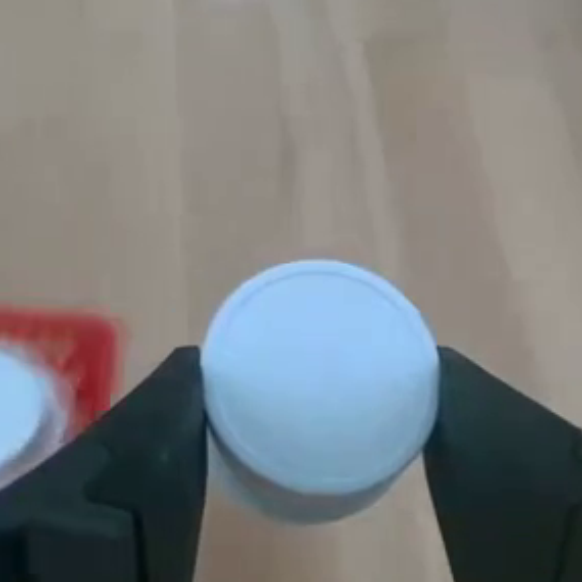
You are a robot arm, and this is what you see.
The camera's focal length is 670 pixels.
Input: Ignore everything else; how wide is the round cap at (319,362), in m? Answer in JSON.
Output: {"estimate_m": 0.034}
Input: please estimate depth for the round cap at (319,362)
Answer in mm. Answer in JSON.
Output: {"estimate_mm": 96}
